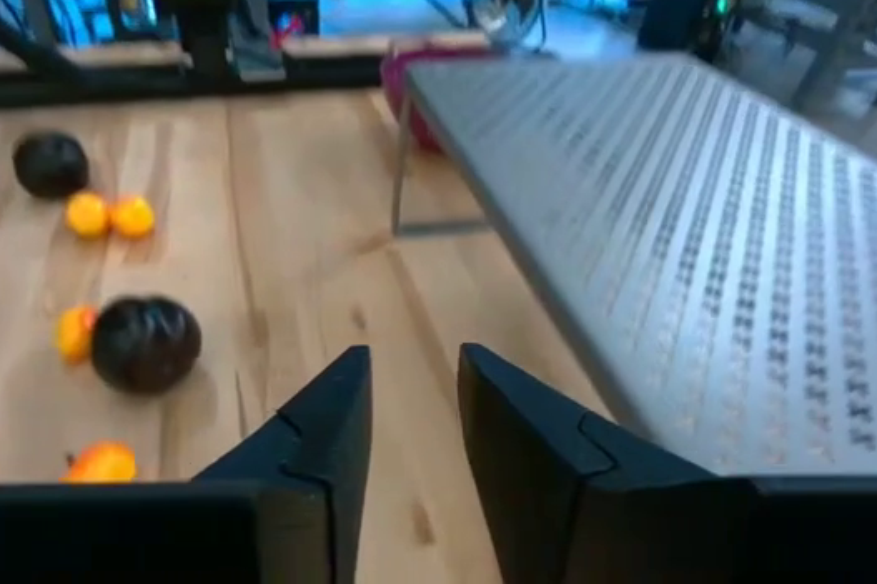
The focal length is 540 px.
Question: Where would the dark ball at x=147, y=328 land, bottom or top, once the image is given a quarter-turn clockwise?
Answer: top

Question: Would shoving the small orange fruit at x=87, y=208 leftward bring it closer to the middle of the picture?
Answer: no

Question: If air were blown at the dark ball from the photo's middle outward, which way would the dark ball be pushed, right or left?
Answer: left

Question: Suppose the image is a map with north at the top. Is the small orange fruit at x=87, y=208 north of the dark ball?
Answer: yes

